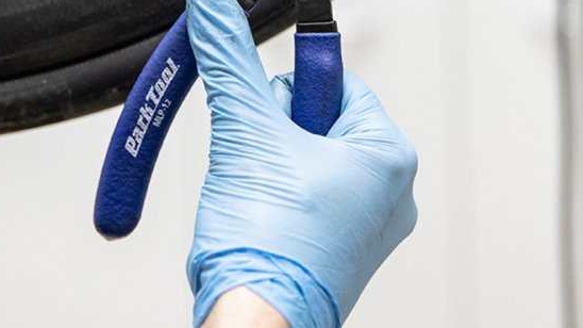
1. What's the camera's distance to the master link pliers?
approx. 58.9 cm
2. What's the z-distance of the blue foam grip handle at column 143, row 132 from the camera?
approx. 57.7 cm
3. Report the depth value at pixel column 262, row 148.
approx. 58.9 cm
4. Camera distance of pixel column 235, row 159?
approx. 59.4 cm
